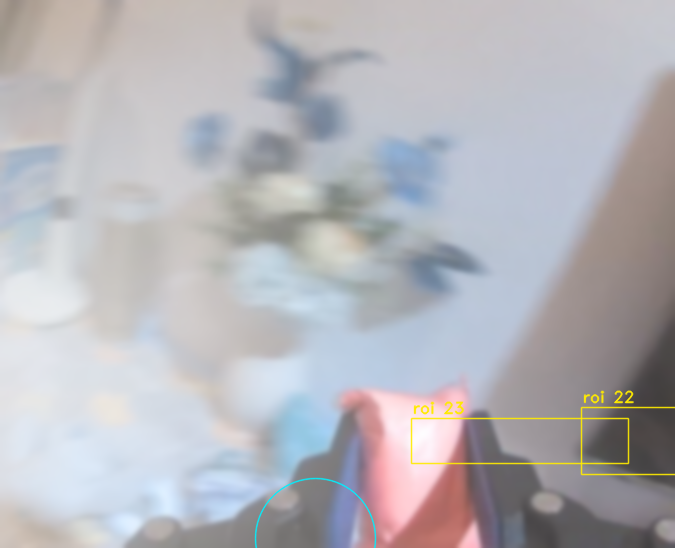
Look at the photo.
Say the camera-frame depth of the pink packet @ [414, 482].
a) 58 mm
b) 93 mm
b

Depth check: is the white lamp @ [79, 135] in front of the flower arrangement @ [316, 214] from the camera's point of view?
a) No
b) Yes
a

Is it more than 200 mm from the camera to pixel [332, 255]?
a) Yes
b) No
a

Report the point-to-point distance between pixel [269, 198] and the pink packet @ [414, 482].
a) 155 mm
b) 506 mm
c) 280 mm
c

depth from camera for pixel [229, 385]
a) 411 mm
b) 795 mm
a

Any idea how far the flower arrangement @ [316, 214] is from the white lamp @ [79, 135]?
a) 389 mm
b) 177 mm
a

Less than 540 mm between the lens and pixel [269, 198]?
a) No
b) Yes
b

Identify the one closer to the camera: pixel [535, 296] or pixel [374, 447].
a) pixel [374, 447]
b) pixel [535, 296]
a

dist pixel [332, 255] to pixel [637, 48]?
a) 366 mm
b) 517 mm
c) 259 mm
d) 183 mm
a

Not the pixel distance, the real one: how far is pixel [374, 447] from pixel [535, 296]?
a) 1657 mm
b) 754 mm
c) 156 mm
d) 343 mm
d

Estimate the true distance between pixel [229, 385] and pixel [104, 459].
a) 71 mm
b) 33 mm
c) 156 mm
c

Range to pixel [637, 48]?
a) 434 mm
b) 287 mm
b

